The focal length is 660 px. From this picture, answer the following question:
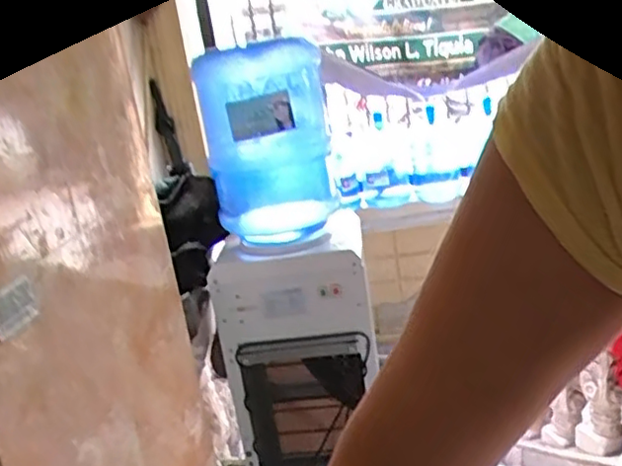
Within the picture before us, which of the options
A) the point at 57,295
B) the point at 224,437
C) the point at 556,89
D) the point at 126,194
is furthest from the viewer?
the point at 224,437

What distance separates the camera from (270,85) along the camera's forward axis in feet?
4.76

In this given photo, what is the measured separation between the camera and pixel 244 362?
4.435ft

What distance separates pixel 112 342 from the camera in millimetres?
706

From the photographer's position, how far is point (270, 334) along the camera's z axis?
4.407 ft

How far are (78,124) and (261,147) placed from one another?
2.257 ft

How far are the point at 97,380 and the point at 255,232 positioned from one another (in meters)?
0.68

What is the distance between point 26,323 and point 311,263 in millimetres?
745

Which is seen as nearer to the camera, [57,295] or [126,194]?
[57,295]

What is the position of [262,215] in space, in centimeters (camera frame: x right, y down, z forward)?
(-10.1, -3.6, 136.4)

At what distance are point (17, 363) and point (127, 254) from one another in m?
0.23

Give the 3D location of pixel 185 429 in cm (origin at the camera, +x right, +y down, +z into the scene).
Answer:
(-16.5, 25.9, 86.6)

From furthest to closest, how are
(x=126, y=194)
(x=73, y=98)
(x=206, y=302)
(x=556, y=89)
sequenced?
1. (x=206, y=302)
2. (x=126, y=194)
3. (x=73, y=98)
4. (x=556, y=89)

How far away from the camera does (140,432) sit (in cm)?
74.9

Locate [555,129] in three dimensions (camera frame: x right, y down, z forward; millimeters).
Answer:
(95, -40, 255)

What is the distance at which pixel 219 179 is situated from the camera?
52.33 inches

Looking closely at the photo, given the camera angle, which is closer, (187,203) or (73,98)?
(73,98)

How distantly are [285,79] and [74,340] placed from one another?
80.3 cm

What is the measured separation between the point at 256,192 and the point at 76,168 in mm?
682

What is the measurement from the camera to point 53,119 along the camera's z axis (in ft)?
2.20

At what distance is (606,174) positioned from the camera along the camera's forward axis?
9.64 inches

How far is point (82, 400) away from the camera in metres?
0.64

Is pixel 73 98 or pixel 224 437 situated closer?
pixel 73 98
